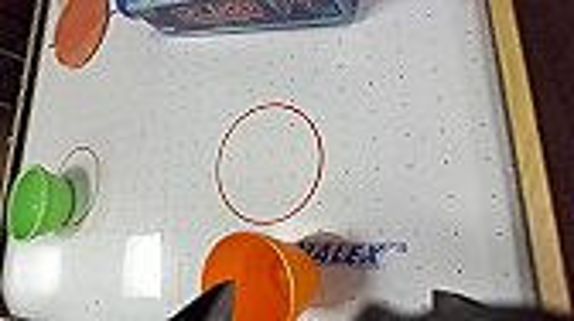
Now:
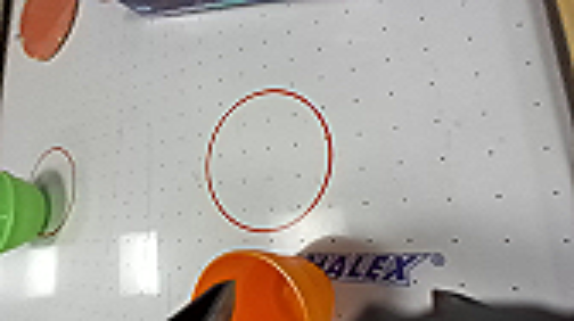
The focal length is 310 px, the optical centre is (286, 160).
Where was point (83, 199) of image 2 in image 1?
[106, 193]
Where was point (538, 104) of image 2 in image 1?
[484, 124]
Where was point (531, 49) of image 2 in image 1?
[480, 80]
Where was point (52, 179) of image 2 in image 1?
[78, 175]
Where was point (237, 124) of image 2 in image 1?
[245, 132]
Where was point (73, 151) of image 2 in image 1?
[98, 151]
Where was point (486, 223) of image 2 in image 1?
[441, 219]
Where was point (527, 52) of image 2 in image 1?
[478, 83]
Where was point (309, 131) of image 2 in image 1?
[304, 139]
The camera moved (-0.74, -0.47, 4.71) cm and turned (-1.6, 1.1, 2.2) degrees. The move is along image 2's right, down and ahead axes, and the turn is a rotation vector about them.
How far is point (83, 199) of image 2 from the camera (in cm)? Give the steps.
Same point in image 1: (106, 193)
Lens distortion: small
Corrected for the turn = (106, 193) rotated by (1.6, -1.1, -2.2) degrees = (100, 192)
Parallax in x = 100 - 83 = 17 px
Pixels from centre = 100 - 286 = -186 px
Depth = (focal length * move right - pixels from centre * move ahead) / parallax = (310 * (-0.74) - (-186) * 4.71) / 17 = (-229.4 - (-876.06)) / 17 = 646.66 / 17 = 38.0 cm
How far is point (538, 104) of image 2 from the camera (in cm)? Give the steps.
Same point in image 1: (484, 124)
Lens distortion: small
Corrected for the turn = (484, 124) rotated by (1.6, -1.1, -2.2) degrees = (475, 108)
Parallax in x = 475 - 538 = -63 px
Pixels from centre = 475 - 286 = 189 px
Depth = (focal length * move right - pixels from centre * move ahead) / parallax = (310 * (-0.74) - 189 * 4.71) / (-63) = (-229.4 - 890.19) / (-63) = -1119.59 / (-63) = 17.8 cm
